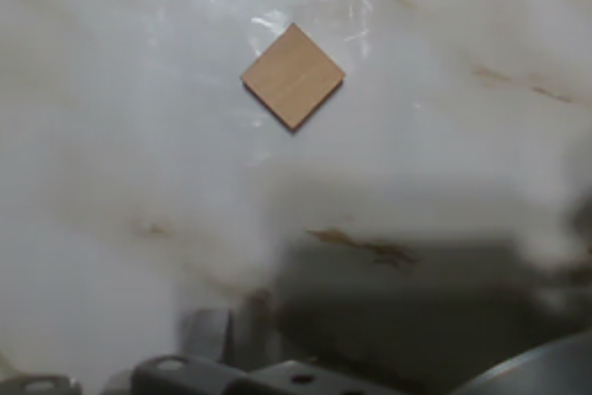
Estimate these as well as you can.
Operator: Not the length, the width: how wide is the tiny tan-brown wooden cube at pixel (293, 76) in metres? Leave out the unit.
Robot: 0.032
